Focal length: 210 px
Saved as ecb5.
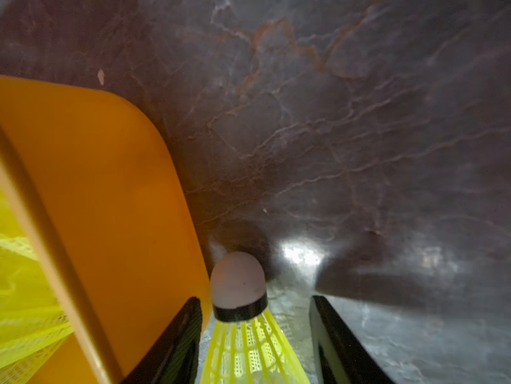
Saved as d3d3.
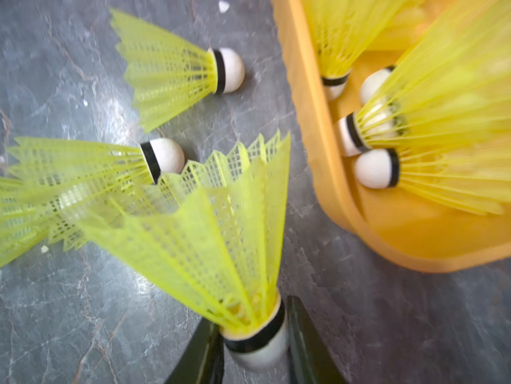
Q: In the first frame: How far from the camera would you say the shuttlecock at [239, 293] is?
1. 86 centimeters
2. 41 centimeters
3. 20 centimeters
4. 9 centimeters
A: 4.
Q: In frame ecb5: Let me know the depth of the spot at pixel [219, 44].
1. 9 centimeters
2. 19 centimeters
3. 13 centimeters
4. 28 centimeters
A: 1.
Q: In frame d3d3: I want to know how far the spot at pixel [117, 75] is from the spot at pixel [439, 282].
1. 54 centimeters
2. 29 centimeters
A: 2.
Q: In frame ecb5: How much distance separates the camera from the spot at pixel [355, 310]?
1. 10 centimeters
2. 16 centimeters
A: 1.
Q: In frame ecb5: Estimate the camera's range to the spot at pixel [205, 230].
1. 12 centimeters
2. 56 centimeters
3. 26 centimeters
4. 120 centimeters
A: 1.
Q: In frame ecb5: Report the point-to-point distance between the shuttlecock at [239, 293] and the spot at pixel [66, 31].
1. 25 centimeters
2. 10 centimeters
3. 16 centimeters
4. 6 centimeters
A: 3.
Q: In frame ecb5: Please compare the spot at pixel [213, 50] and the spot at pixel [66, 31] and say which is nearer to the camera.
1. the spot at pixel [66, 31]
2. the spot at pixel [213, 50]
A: 2.
